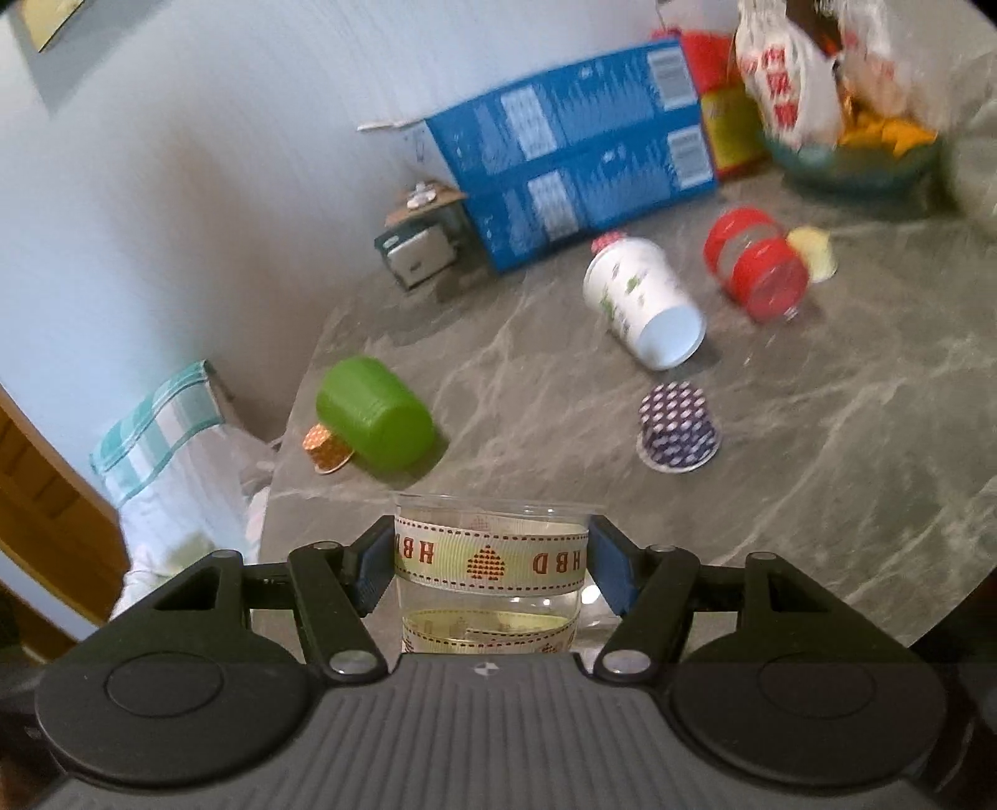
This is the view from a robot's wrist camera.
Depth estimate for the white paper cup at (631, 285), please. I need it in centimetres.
~29.0 centimetres.

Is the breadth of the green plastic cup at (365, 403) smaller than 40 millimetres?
Nope.

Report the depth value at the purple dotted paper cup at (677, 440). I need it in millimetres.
~233 millimetres.

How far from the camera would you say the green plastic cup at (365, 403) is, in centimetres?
~32.2 centimetres.

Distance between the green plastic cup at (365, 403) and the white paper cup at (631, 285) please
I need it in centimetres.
~20.0 centimetres.

